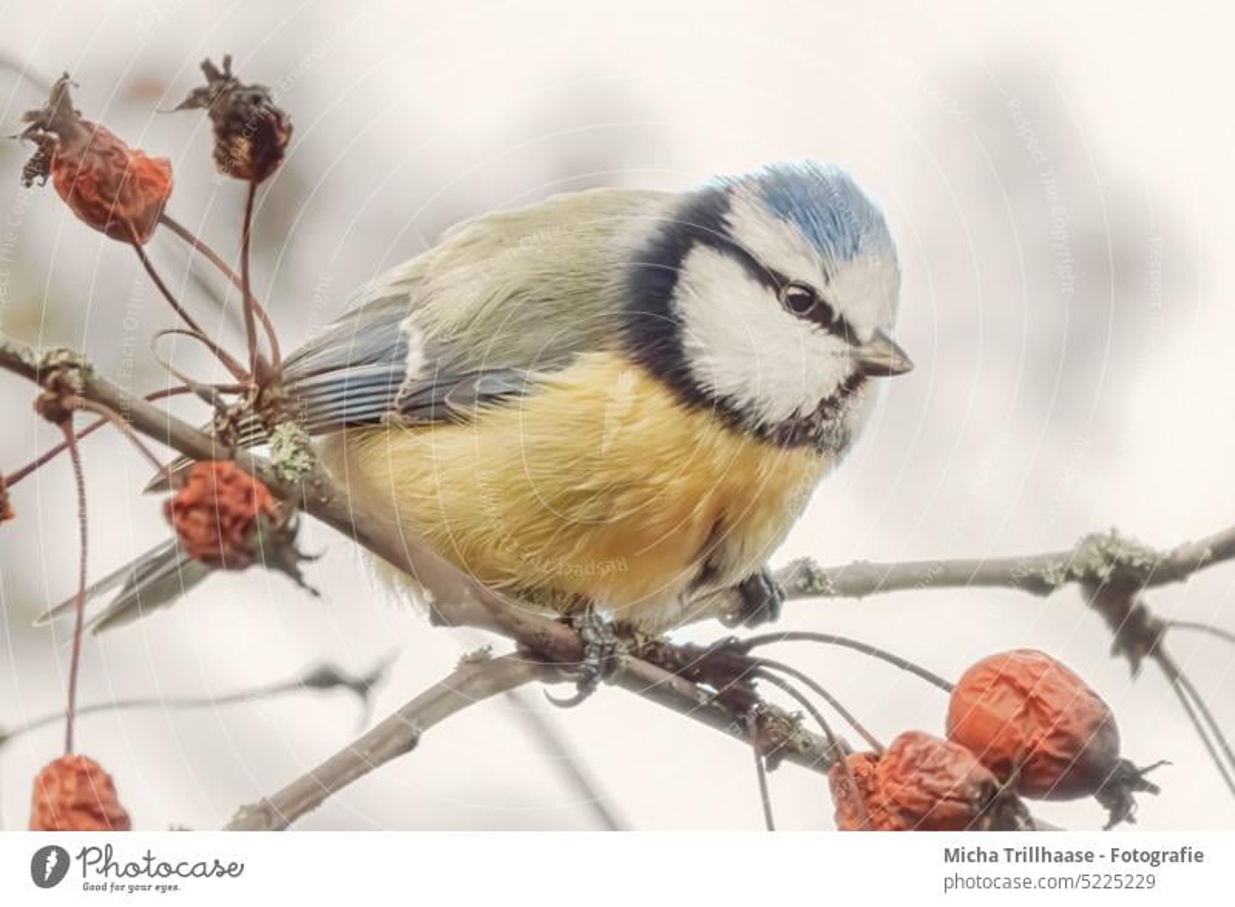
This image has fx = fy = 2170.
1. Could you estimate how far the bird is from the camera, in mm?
approximately 231 mm
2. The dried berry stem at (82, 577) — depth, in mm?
approximately 226 mm
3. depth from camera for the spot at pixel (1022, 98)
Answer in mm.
approximately 243 mm
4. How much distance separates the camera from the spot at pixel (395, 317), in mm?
approximately 238 mm
